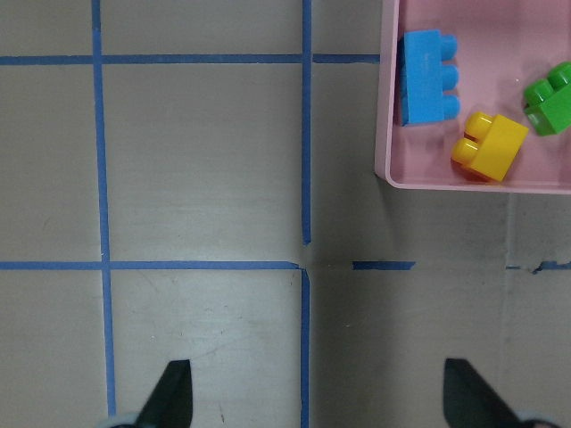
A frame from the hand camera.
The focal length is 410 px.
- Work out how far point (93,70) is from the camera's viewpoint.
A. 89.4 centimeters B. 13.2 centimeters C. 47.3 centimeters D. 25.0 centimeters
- C
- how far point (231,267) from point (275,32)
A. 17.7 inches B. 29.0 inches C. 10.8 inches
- C
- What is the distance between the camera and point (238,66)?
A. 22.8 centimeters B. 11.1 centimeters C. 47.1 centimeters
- C
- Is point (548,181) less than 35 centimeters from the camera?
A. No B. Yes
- A
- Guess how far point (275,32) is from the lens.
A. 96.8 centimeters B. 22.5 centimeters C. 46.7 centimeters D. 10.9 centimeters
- C
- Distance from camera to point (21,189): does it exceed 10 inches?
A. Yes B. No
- A
